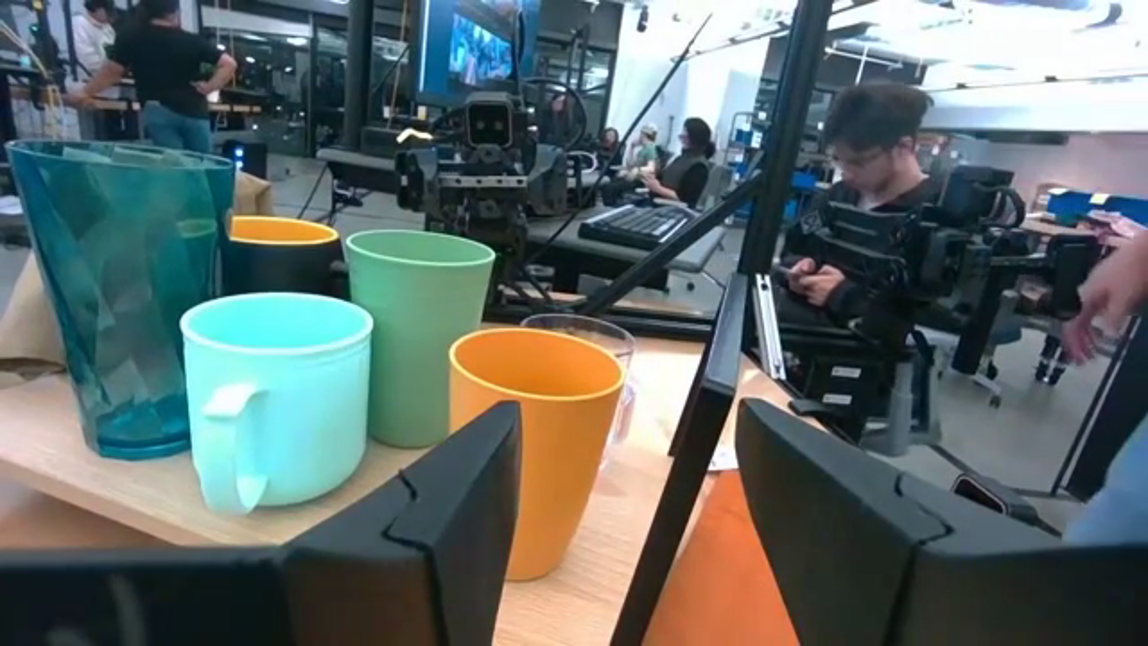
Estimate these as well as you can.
The actual distance between the handle near column 234, row 478 and the orange-brown sheet near column 720, row 607 is close to 26.2 centimeters.
The estimate for the length of the light blue mug near column 313, row 365 is 11.2 centimeters.
Ranking the orange-brown sheet near column 720, row 607 and the handle near column 234, row 478 by depth, the farther comes out as the orange-brown sheet.
